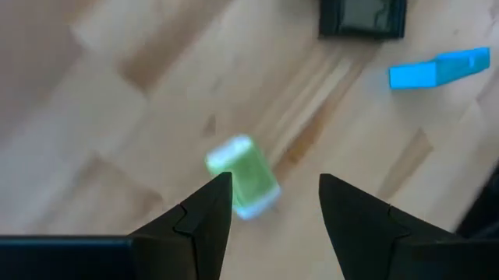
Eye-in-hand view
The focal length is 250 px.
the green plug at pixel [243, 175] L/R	left
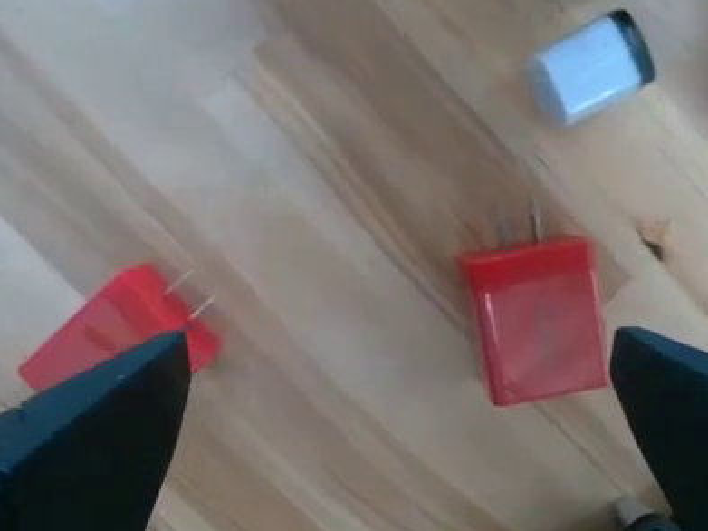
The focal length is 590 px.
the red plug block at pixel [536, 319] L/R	right
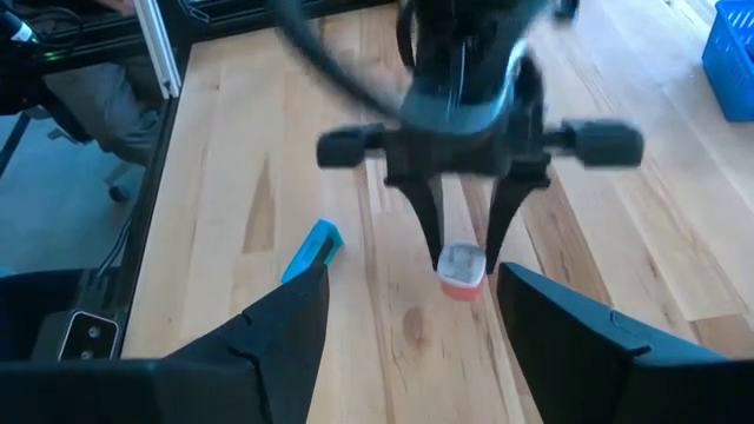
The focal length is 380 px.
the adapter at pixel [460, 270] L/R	right
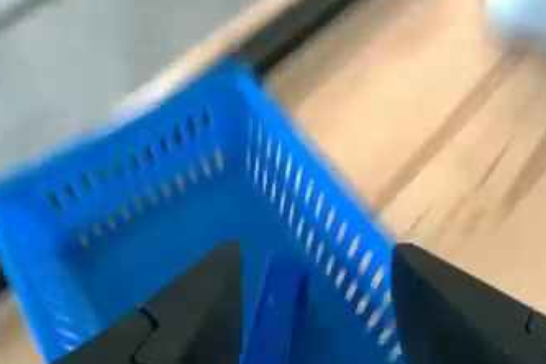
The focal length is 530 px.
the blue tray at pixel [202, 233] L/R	left
